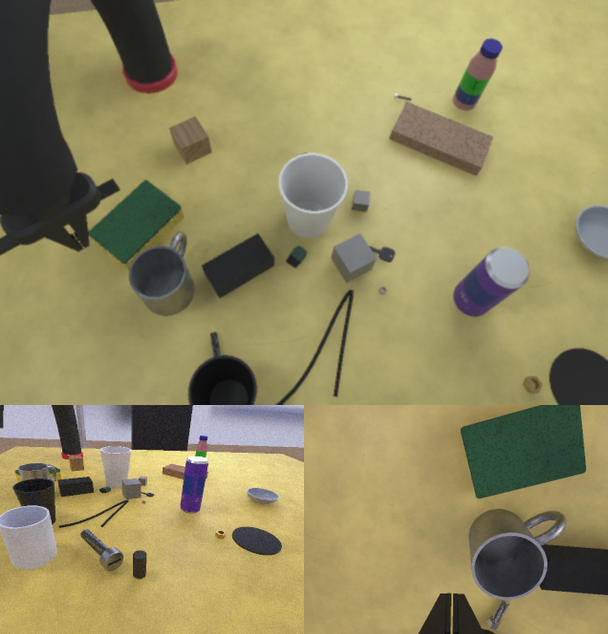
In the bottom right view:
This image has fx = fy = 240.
1. Estimate the distance from the camera to the sponge at column 525, row 447.
a) 9.2 centimetres
b) 5.8 centimetres
c) 14.7 centimetres
d) 23.4 centimetres
d)
2. I'd like the distance from the camera to the block at column 583, row 570.
a) 44.9 centimetres
b) 27.5 centimetres
b)
3. Work out how far the bolt at column 498, row 614 is from the camera's viewpoint.
a) 7.3 centimetres
b) 32.6 centimetres
c) 15.4 centimetres
b)
4. Tell me the distance from the camera to pixel column 593, row 512.
a) 29.0 centimetres
b) 18.7 centimetres
a)
5. what is distance of the mug at column 510, row 555 to the camera
a) 30.6 centimetres
b) 57.8 centimetres
c) 206.2 centimetres
d) 109.1 centimetres
a)
6. Roughly how much farther back than pixel column 478, row 425 is pixel column 338, row 516?
a) 4.7 centimetres
b) 3.2 centimetres
c) 6.8 centimetres
c)
7. Which one is less deep in the scene, pixel column 312, row 632 or pixel column 549, row 579?
a) pixel column 312, row 632
b) pixel column 549, row 579
b)
8. What's the camera's distance to pixel column 322, row 454?
a) 15.1 centimetres
b) 27.3 centimetres
b)
